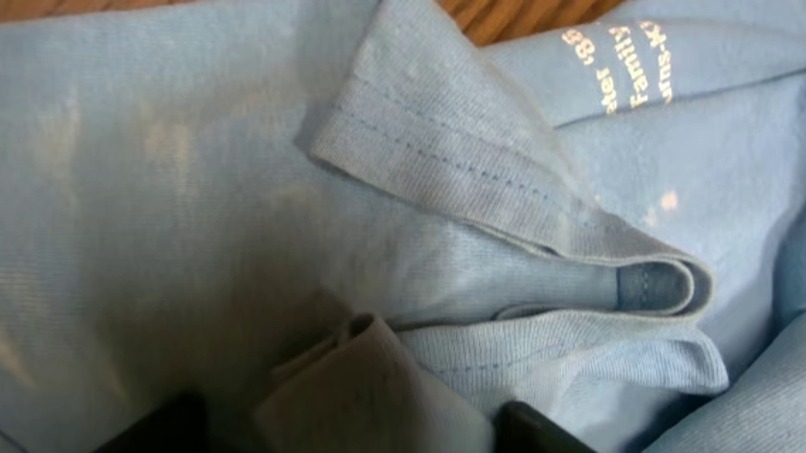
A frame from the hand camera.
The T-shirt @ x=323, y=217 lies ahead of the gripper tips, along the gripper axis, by 2 centimetres.
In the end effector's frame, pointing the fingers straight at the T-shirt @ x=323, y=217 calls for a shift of 1 centimetre to the left and 4 centimetres up.
